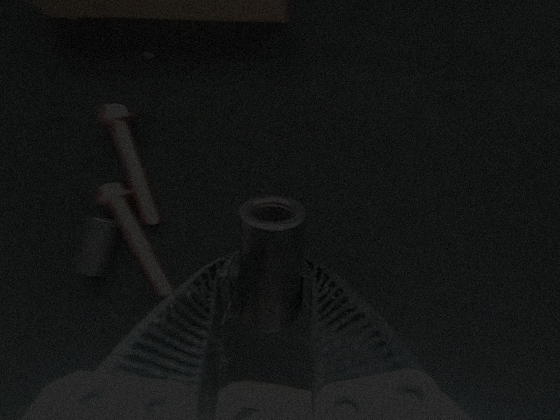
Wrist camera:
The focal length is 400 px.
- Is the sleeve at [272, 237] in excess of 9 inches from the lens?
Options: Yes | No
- No
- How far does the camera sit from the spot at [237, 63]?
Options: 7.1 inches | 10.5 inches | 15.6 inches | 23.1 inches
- 10.5 inches
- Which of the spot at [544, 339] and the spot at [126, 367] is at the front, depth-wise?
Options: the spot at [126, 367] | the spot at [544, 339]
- the spot at [126, 367]
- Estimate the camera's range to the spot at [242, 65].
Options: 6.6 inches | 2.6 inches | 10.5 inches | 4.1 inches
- 10.5 inches
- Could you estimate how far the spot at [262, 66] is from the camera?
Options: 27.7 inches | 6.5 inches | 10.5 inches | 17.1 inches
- 10.5 inches
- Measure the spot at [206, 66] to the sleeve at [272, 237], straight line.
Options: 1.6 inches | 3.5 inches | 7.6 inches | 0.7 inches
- 7.6 inches
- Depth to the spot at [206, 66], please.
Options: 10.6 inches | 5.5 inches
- 10.6 inches
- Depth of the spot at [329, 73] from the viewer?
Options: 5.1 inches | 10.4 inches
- 10.4 inches
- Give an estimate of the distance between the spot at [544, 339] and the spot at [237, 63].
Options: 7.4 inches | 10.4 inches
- 10.4 inches
